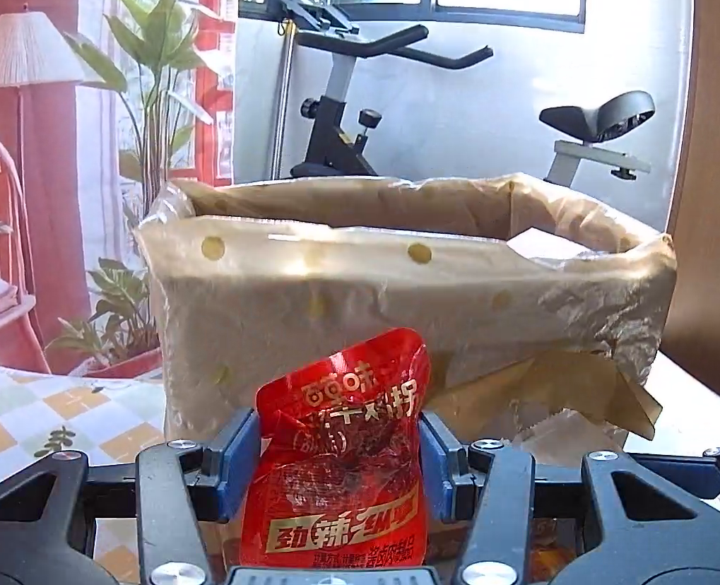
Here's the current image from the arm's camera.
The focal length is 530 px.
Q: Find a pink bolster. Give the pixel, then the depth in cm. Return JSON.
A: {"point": null, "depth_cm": null}
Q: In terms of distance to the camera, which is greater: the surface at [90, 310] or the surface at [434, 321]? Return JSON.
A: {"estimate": "surface at [90, 310]"}
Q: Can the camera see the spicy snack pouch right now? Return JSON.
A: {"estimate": true}
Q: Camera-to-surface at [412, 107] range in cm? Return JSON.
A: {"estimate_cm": 141.5}
